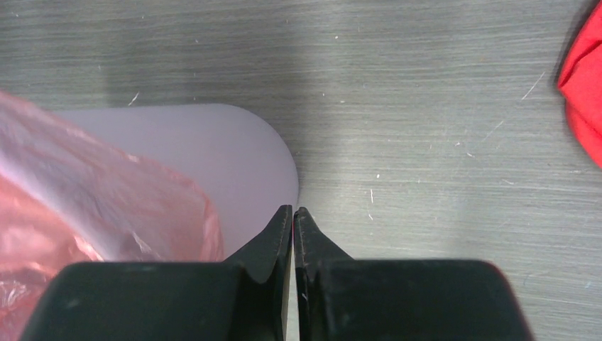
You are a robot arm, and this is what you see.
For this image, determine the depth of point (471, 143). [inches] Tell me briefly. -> The distance from the camera to point (471, 143) is 12.4 inches.
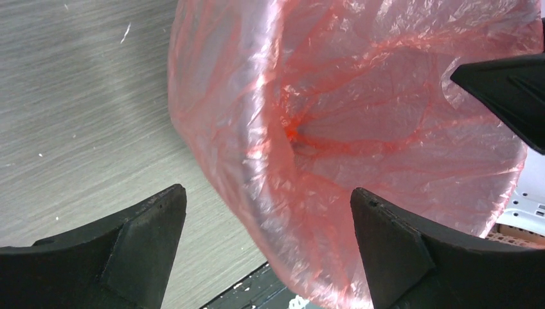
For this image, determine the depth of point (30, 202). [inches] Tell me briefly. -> The distance from the camera to point (30, 202) is 11.6 inches.
